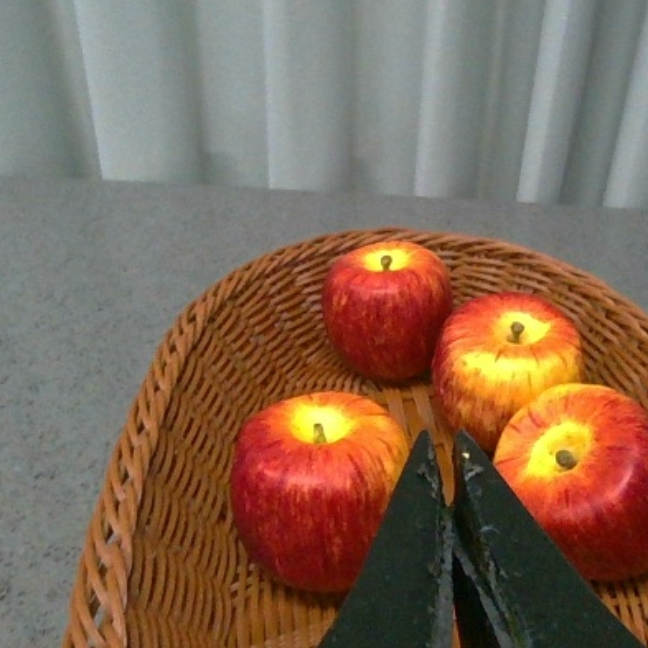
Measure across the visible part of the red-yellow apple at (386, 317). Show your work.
True span: about 7.4 cm
Endpoints: (386, 241), (386, 380)
Span in the image = 380 - 241 = 139 px
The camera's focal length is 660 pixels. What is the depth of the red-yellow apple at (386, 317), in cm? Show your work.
Depth = focal length * true span / span in the image = 660 * 7.4 / 139 = 35.1 cm
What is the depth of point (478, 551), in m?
0.073
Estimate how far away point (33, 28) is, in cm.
61.3
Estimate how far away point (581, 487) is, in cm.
22.8
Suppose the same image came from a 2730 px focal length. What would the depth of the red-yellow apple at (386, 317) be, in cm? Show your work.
Depth = focal length * true span / span in the image = 2730 * 7.4 / 139 = 145.3 cm
